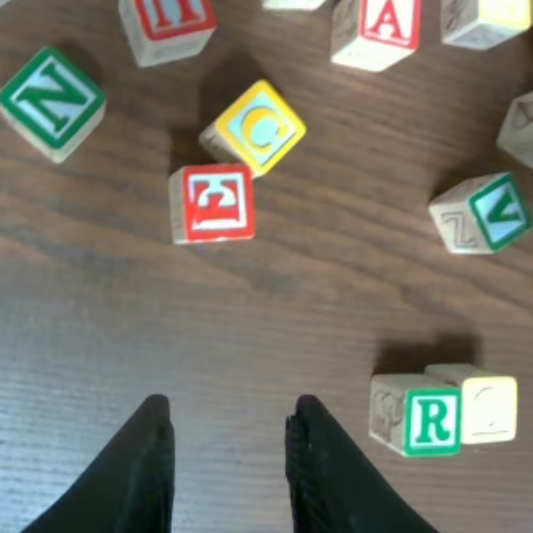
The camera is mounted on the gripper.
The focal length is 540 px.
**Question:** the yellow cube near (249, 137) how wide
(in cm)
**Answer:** 3.4

